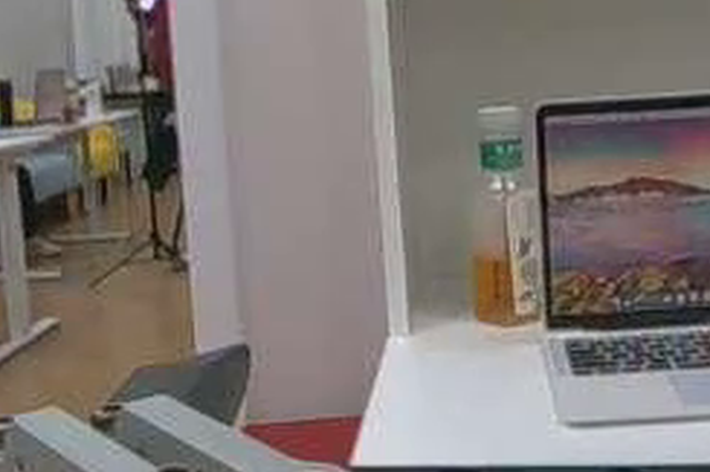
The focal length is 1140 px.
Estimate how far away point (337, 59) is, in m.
1.28
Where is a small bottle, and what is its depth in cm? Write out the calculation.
Pixel: (502, 247)
Endpoints: (504, 108), (504, 325)
Span in pixels = 325 - 108 = 217 px
Real span ≈ 20.2 cm
Depth = focal length · real span / span in pixels = 1140 · 20.2 / 217 = 106.1 cm
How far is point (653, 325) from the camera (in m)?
0.99
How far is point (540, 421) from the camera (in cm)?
80.2
